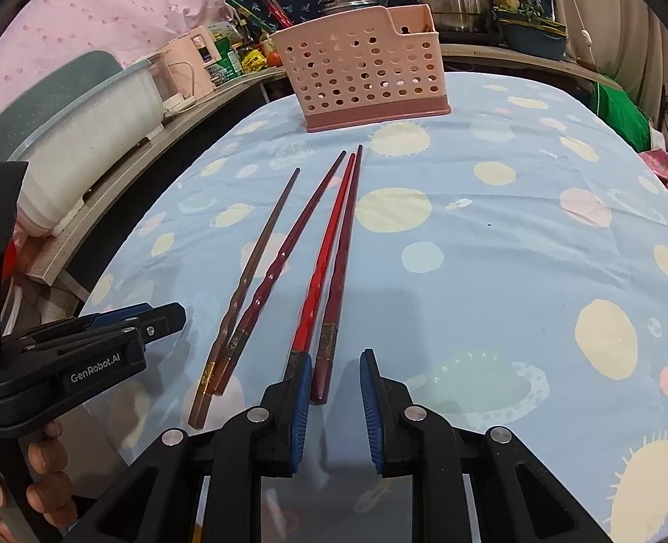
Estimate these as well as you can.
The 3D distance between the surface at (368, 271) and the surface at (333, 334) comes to 4.4 cm.
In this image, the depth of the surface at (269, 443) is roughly 6.6 cm.
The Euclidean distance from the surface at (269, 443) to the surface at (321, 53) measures 34.5 cm.
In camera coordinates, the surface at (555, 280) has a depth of 12.1 cm.
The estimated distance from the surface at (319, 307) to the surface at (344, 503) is 10.1 cm.
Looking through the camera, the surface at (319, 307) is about 15.4 cm away.
